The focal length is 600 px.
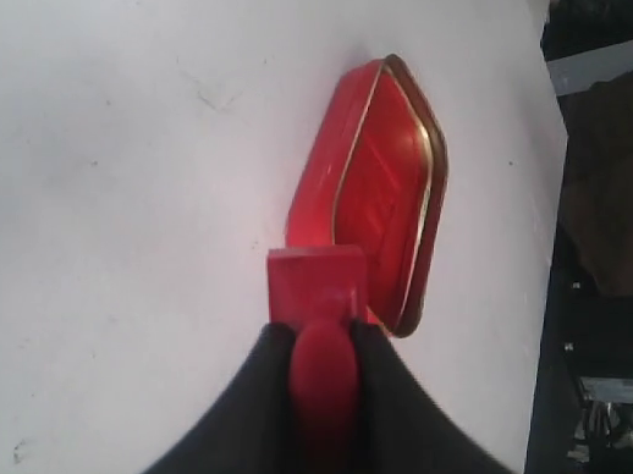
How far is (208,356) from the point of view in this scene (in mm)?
199

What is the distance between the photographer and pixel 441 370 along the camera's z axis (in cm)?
34.5

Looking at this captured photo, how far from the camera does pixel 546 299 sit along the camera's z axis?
21.54 inches

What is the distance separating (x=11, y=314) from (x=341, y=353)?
91 mm

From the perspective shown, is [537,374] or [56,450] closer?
[56,450]

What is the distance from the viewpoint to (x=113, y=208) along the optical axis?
0.573ft

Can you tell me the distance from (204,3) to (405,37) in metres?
0.177

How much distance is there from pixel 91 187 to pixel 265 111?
0.294 ft

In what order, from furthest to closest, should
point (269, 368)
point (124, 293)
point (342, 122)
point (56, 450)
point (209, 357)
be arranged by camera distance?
point (342, 122) → point (209, 357) → point (124, 293) → point (56, 450) → point (269, 368)

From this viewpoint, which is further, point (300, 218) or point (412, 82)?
point (412, 82)

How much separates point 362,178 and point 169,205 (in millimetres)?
113

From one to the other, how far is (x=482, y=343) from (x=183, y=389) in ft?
0.856

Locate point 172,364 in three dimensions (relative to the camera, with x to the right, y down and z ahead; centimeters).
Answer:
(-4.4, 3.9, 18.6)

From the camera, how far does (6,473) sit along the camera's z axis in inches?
5.65

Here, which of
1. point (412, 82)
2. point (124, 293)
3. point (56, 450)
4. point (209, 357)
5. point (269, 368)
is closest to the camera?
point (269, 368)

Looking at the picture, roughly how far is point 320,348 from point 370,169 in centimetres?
19.6

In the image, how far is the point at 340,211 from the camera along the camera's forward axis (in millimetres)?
260

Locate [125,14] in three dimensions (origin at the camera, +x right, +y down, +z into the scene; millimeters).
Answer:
(-60, -70, 187)

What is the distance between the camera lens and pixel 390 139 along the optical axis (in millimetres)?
309

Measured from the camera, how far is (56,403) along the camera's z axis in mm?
155

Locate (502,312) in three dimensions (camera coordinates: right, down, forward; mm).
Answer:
(135, 54, 442)

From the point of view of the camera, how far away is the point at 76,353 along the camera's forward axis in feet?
0.527

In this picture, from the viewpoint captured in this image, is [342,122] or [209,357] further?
[342,122]
